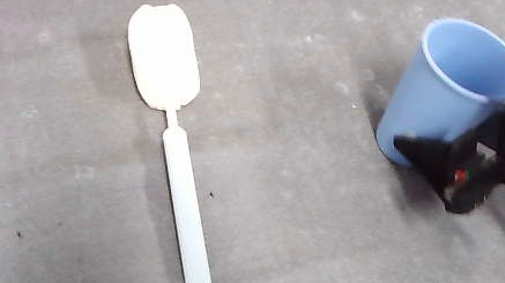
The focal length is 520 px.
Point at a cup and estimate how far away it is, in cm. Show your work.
Pixel: (454, 61)
Edge pixels: (403, 76), (486, 118)
Size in pixels = √((486 - 403)² + (118 - 76)²) = 93 px
Physical size ≈ 7.3 cm
Distance from the camera = focal length × physical size / size in pixels = 520 × 7.3 / 93 = 40.8 cm
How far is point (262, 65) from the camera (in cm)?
51.2
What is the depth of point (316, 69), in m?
0.524
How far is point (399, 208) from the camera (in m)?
0.457
